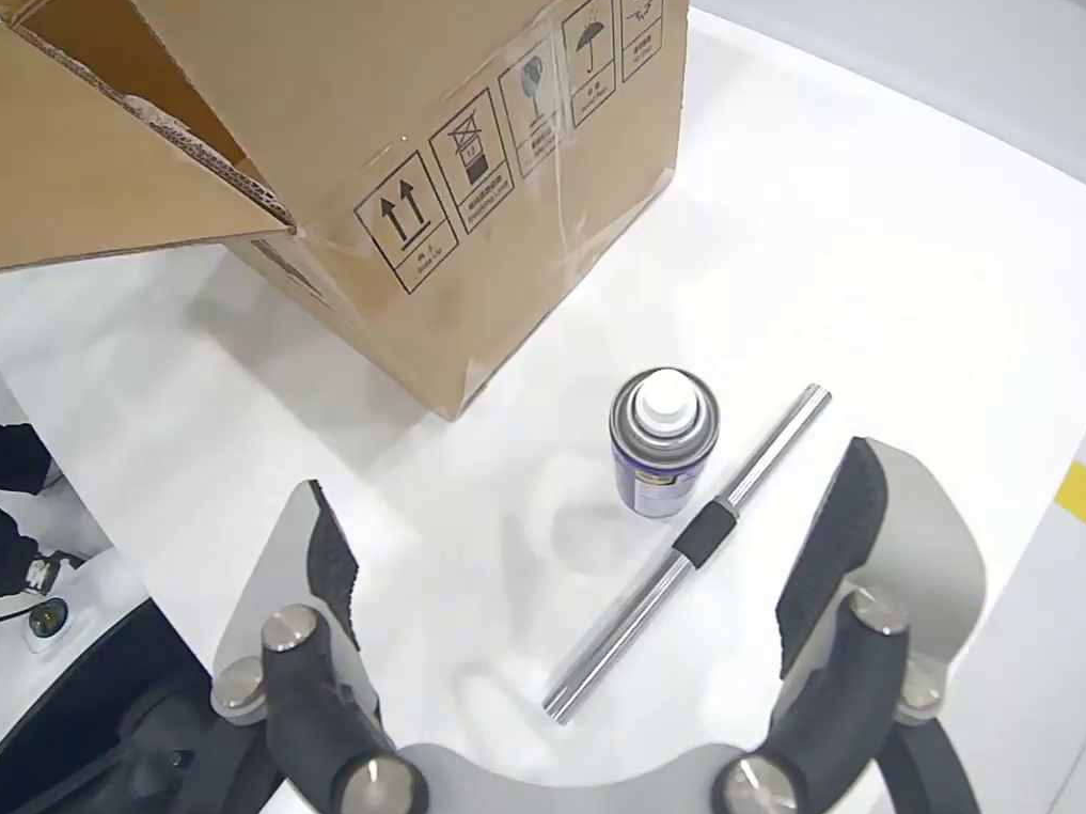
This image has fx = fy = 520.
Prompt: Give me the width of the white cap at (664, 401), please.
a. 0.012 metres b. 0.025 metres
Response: b.

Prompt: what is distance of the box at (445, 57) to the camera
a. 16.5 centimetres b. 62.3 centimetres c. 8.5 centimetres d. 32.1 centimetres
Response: a.

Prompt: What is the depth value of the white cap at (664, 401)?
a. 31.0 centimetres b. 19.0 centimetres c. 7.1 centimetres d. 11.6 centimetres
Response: b.

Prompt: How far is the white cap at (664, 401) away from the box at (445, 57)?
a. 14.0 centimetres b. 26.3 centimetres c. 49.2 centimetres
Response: a.

